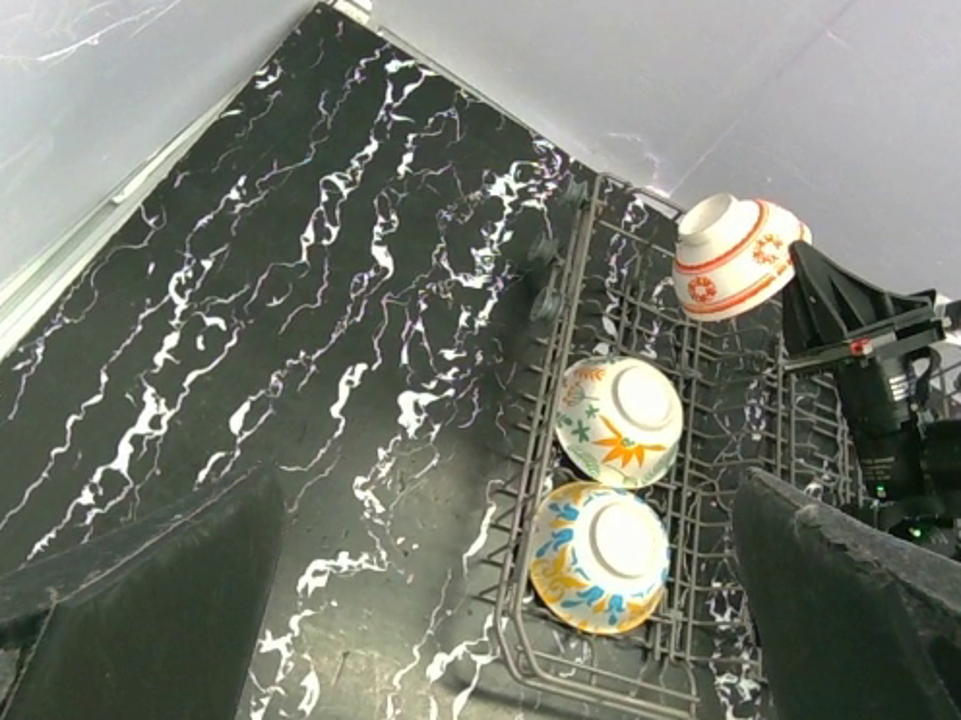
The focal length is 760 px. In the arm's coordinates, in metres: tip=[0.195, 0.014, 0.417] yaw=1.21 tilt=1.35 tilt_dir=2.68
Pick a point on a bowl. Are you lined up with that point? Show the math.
Bowl: at (599, 554)
Going straight down, the gripper lands at: (256, 668)
Offset right in the image ≈ 0.218 m
Offset up in the image ≈ 0.082 m
Image right, in the arm's axes = (cos(yaw), sin(yaw)) = (cos(1.21), sin(1.21)) = (0.353, 0.936)
Image up, in the arm's axes = (-sin(yaw), cos(yaw)) = (-0.936, 0.353)
Move = offset right × image right + offset up × image up = 0.218 × (0.353, 0.936) + 0.082 × (-0.936, 0.353) = (0.000, 0.233) m
Goal = tip + move = (0.195, 0.014) + (0.000, 0.233) = (0.195, 0.247) m
Distance to move = √(0.000² + 0.233²) = 0.233 m
Lined up (within 0.02 m)? 0.233 ≥ 0.02, so no
